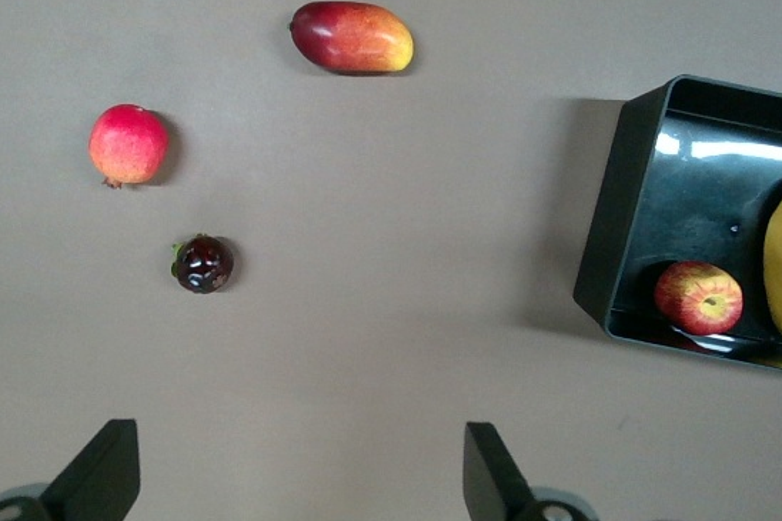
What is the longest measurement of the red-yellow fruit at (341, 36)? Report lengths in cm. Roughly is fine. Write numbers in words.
Eleven centimetres.
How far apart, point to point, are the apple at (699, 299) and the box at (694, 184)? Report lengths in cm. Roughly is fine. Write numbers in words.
Thirteen centimetres.
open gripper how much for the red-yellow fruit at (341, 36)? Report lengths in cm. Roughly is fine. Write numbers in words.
Six centimetres.
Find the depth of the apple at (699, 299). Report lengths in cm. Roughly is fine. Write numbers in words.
Fifty-three centimetres.
